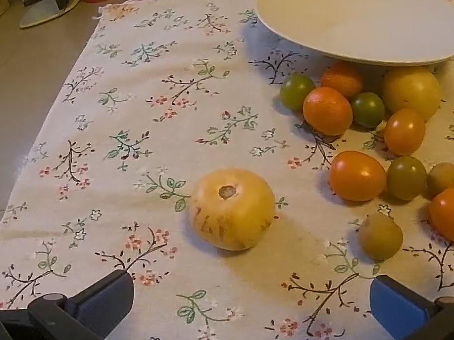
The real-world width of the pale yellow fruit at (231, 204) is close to 5 cm.
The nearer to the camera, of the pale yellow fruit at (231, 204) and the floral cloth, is the pale yellow fruit.
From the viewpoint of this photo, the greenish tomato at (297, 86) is 28 cm away.
